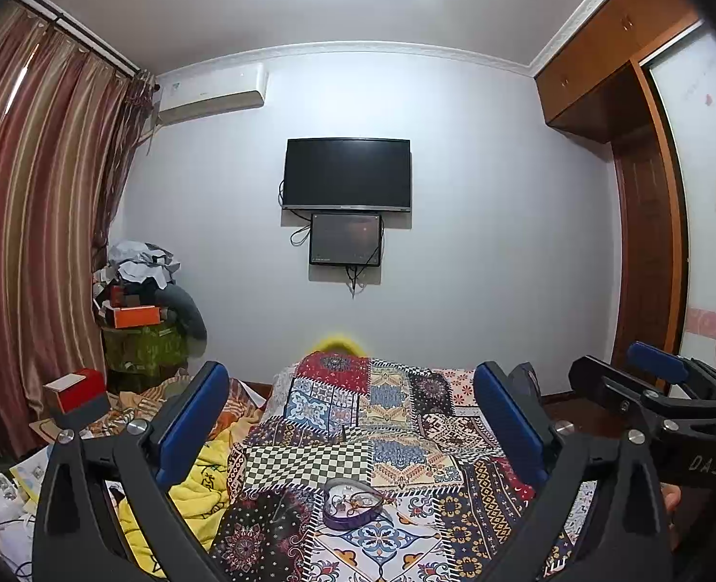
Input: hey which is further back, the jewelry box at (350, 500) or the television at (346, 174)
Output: Depth comparison of the jewelry box at (350, 500) and the television at (346, 174): the farther is the television.
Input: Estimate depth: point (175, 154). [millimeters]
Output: In camera coordinates, point (175, 154) has a depth of 1629 millimeters.
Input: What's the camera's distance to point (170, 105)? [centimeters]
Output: Along the camera's viewing axis, point (170, 105) is 147 centimeters out.
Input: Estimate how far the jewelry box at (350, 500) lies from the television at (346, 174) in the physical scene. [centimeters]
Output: The Euclidean distance from the television at (346, 174) to the jewelry box at (350, 500) measures 153 centimeters.
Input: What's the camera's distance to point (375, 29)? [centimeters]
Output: Point (375, 29) is at a depth of 138 centimeters.
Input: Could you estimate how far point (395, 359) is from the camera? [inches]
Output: In camera coordinates, point (395, 359) has a depth of 68 inches.
